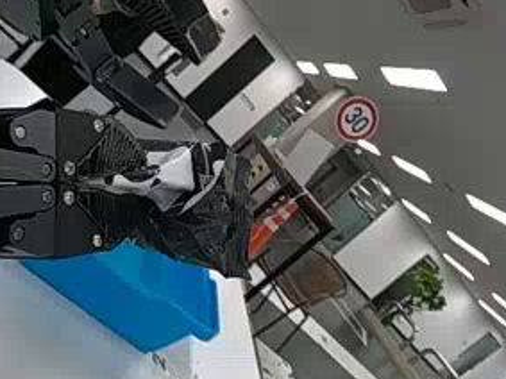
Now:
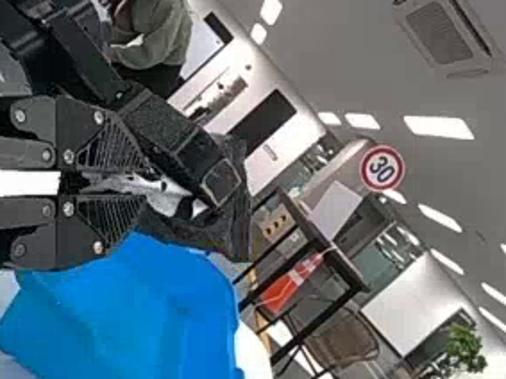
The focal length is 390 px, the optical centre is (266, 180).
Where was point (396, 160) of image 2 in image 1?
[370, 110]
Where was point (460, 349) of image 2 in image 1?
[423, 290]
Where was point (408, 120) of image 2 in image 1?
[385, 71]
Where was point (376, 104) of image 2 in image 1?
[352, 54]
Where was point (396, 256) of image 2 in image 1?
[368, 206]
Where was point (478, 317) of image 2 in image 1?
[442, 262]
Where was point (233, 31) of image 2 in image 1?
out of view
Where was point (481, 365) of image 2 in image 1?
[441, 304]
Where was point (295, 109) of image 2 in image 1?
[273, 58]
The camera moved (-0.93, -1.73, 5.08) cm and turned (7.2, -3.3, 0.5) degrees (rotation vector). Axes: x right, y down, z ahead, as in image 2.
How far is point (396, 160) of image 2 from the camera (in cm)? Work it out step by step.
In image 1: (370, 110)
Lens distortion: small
Corrected for the turn = (370, 110) rotated by (-7.2, 3.3, -0.5) degrees = (392, 158)
Disparity in x = 392 - 396 = -4 px, too small to triangulate
Depth by eye: about 369.9 cm
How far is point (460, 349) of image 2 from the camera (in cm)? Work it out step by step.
In image 1: (423, 290)
Lens distortion: small
Corrected for the turn = (423, 290) rotated by (-7.2, 3.3, -0.5) degrees = (459, 347)
Disparity in y = 347 - 349 = -2 px, too small to triangulate
Depth by eye: about 680.7 cm
